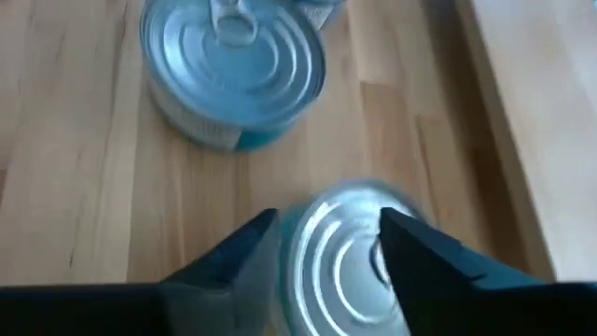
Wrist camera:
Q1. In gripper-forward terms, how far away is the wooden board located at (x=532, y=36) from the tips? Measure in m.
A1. About 0.155 m

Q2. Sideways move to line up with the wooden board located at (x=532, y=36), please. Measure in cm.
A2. Right 16.3 cm

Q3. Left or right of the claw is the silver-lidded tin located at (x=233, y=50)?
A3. Left

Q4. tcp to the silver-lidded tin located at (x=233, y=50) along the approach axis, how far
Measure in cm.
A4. About 5.4 cm

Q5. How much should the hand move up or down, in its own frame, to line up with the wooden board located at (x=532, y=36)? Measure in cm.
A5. Up 6.9 cm

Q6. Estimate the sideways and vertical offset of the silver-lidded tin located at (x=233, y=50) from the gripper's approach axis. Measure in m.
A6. Left 0.044 m and up 0.057 m

